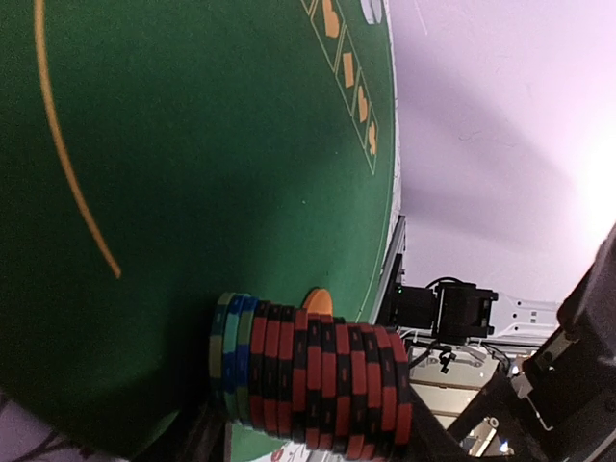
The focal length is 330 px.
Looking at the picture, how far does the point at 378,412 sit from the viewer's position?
0.206 feet

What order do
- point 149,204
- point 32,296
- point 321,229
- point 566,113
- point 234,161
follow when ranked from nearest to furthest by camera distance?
point 32,296
point 149,204
point 234,161
point 321,229
point 566,113

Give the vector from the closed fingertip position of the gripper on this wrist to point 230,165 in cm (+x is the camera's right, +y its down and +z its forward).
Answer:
(-2.4, -7.1, 0.6)

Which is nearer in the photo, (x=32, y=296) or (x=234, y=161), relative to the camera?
(x=32, y=296)

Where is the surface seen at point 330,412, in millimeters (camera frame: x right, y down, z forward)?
(6, 41, 64)

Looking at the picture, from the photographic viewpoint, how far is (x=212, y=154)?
0.091m

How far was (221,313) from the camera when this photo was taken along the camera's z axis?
0.263ft

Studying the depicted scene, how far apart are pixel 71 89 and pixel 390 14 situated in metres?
0.538

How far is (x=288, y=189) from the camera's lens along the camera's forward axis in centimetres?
13.8

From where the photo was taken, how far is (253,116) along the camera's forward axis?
0.109 metres

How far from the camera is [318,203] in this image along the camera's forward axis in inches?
6.78

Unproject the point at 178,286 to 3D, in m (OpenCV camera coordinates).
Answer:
(-0.033, 0.016, 0.081)

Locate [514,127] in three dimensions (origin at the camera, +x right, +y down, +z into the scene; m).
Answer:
(0.367, -0.173, 0.479)

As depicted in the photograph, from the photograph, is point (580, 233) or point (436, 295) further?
point (580, 233)

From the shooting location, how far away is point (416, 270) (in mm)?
733

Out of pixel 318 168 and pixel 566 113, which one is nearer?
pixel 318 168

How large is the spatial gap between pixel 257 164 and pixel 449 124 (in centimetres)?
51.0

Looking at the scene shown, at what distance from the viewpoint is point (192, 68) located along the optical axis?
79 millimetres

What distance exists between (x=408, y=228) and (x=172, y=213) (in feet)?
2.105

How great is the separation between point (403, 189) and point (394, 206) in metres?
0.169

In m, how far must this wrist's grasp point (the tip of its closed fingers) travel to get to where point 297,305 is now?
0.064

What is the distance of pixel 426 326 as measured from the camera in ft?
1.420

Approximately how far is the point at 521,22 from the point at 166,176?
58.7 centimetres

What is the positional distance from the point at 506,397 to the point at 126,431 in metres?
0.178

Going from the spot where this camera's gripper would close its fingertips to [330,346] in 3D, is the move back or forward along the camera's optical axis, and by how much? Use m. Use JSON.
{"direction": "back", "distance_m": 0.023}

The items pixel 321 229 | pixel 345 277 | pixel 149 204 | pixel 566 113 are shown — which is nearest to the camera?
pixel 149 204

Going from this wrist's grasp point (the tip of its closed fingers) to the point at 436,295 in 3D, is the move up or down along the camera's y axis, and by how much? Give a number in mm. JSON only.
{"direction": "down", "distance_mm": 48}
